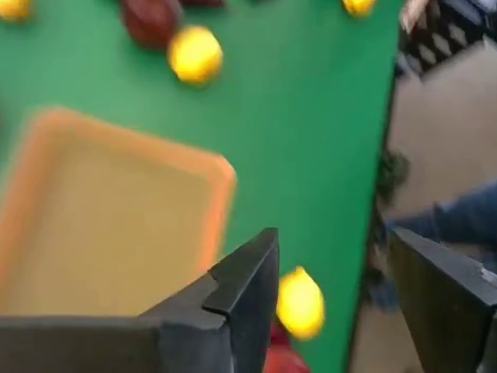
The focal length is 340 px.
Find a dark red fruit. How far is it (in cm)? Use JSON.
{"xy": [151, 8], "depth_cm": 36.5}
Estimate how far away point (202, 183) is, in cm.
41.4
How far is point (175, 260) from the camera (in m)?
0.38
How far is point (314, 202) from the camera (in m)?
0.48
